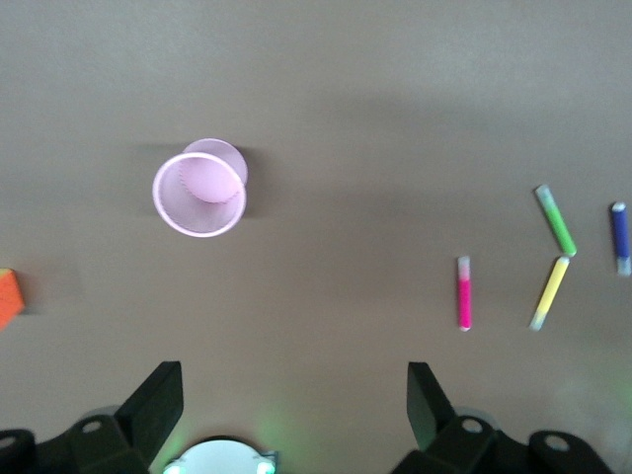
Between the pink marker @ column 462, row 292 and the pink cup @ column 197, row 194, the one that lies farther from the camera is the pink marker.
Of the surface at column 496, row 206 and the surface at column 198, row 88, the one farther from the camera is the surface at column 496, row 206.
Seen from the camera, the surface at column 317, row 305 lies at a depth of 57.2 centimetres.
The straight-line distance between the pink cup @ column 197, row 194 and the pink marker @ column 462, row 292 is 41.1 centimetres.
